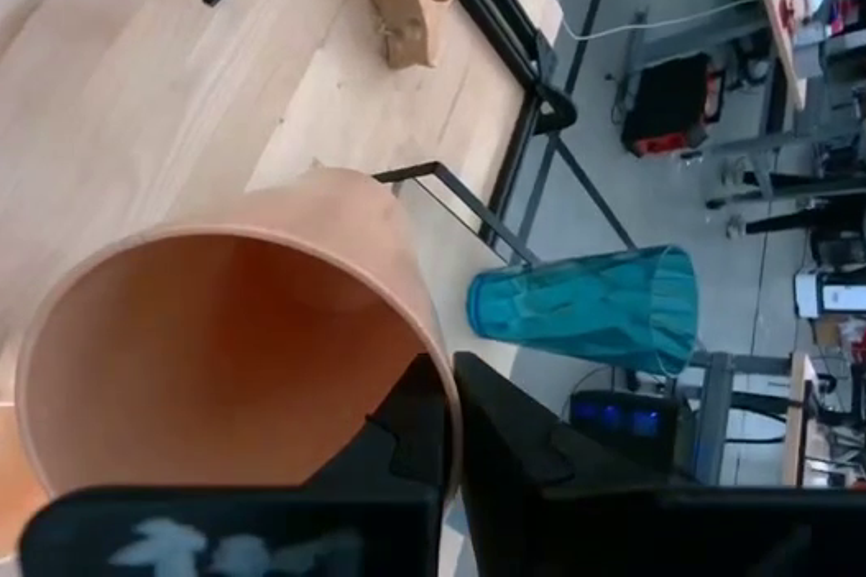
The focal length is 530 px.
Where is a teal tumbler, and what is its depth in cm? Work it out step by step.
Location: (600, 308)
Edge pixels: (467, 311), (697, 311)
Span in the image = 697 - 467 = 230 px
Real span ≈ 17.0 cm
Depth = focal length · real span / span in the image = 530 · 17.0 / 230 = 39.2 cm
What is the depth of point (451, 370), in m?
0.092
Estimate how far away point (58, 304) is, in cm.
9.3
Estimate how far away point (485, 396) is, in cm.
8.2
